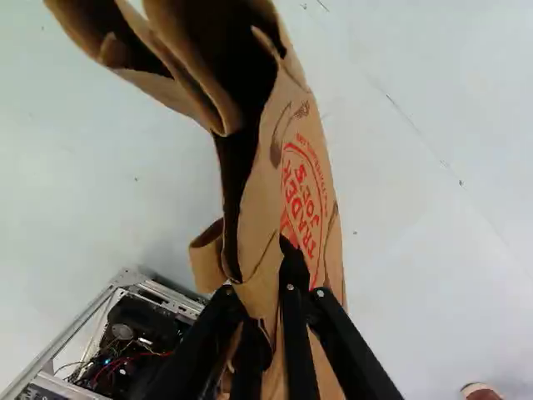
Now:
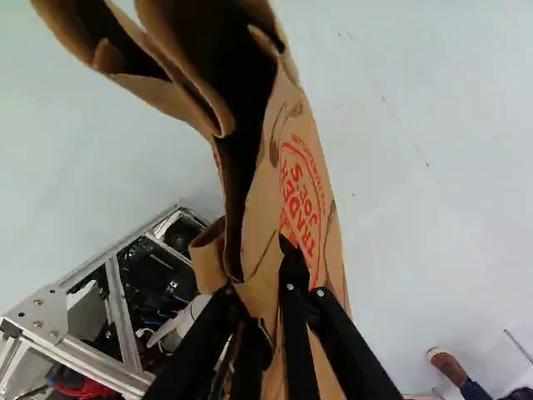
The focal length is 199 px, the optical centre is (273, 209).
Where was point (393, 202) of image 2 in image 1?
[412, 237]
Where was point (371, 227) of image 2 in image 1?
[383, 270]
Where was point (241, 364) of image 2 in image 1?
on the gripper
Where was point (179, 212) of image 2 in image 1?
[121, 291]
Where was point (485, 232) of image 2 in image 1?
out of view
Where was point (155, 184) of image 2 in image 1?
[95, 249]
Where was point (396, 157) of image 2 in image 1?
[413, 178]
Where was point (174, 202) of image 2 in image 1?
[124, 267]
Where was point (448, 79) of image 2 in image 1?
[488, 52]
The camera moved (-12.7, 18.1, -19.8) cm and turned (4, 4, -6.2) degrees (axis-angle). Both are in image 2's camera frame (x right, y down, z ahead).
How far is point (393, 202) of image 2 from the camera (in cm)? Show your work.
Same point in image 1: (412, 237)
Lens distortion: small
Without the rotation = (412, 237) rotated by (-4, -4, 6.2) degrees = (390, 264)
Parallax in y = 264 − 202 = 62 px
Pixels from centre = 264 − 209 = 55 px
Depth = (focal length × move down − pixels from centre × move ahead) ÷ parallax = (199 × 18.1 − 55 × (-19.8)) ÷ 62 = (3601.9 − (-1089)) ÷ 62 = 4690.9 ÷ 62 = 75.7 cm
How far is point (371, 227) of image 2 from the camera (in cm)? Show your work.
Same point in image 1: (383, 270)
Lens distortion: small
Without the rotation = (383, 270) rotated by (-4, -4, 6.2) degrees = (360, 294)
Parallax in y = 294 − 227 = 67 px
Pixels from centre = 294 − 209 = 85 px
Depth = (focal length × move down − pixels from centre × move ahead) ÷ parallax = (199 × 18.1 − 85 × (-19.8)) ÷ 67 = (3601.9 − (-1683)) ÷ 67 = 5284.9 ÷ 67 = 78.9 cm
